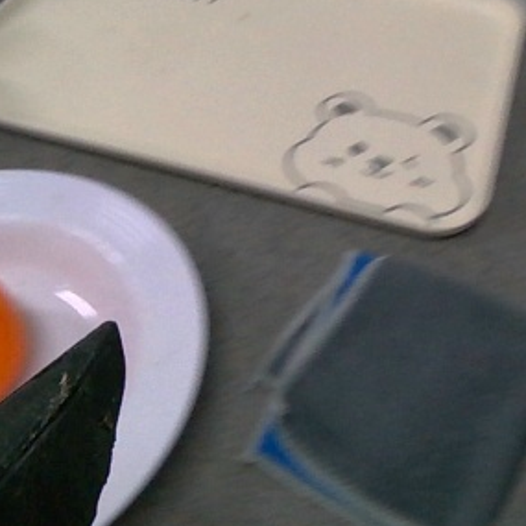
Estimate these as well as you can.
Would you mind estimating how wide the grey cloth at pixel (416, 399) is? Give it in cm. About 13.1 cm, judging by the image.
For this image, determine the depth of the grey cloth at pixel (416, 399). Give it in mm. I'd estimate 346 mm.
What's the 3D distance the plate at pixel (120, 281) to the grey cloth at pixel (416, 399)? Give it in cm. About 16.3 cm apart.
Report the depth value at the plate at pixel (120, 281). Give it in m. 0.383 m.
